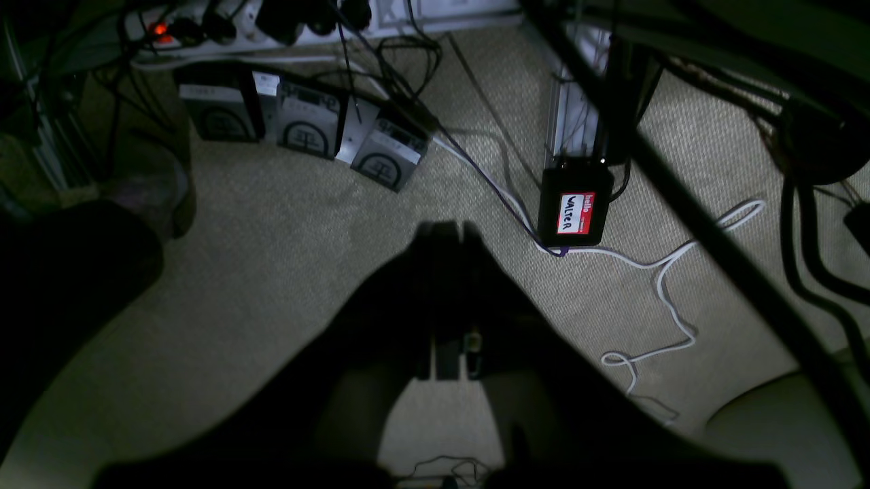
Question: I need the 3D location of the power strip in the camera's coordinate frame (x right, y down, z forward). What is it in cm?
Answer: (-22.7, -26.4, 43.6)

